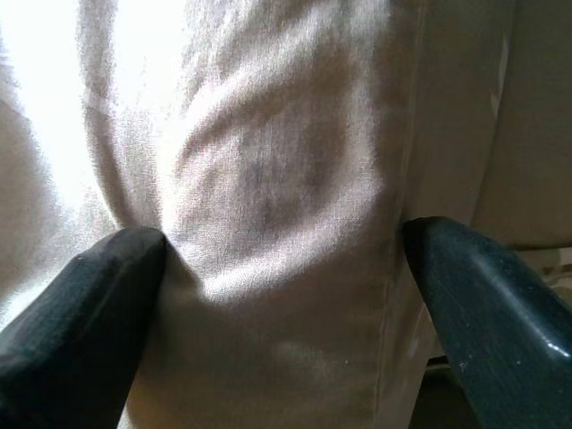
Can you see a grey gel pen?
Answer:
No.
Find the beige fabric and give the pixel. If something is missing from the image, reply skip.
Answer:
(277, 179)
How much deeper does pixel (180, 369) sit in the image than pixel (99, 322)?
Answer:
2.7 centimetres.
